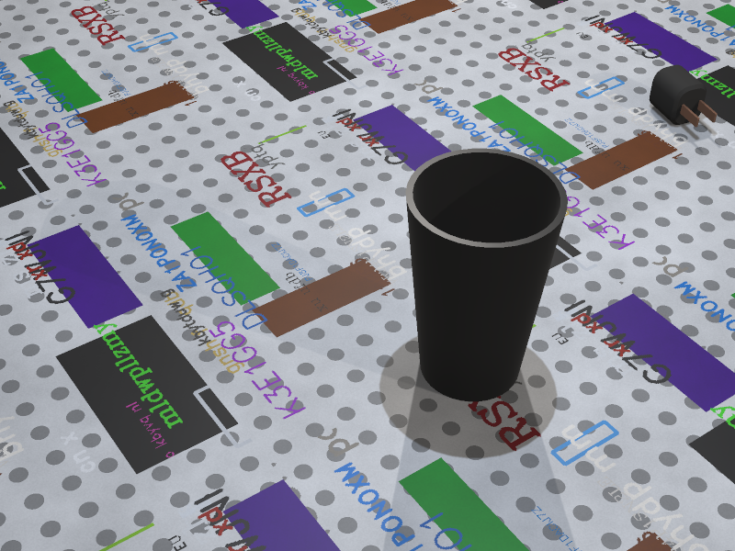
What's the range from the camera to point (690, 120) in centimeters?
Around 69.6 cm
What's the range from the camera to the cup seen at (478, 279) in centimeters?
Around 47.8 cm
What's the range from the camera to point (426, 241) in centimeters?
Around 47.8 cm
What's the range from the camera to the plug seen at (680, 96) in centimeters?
Around 69.6 cm
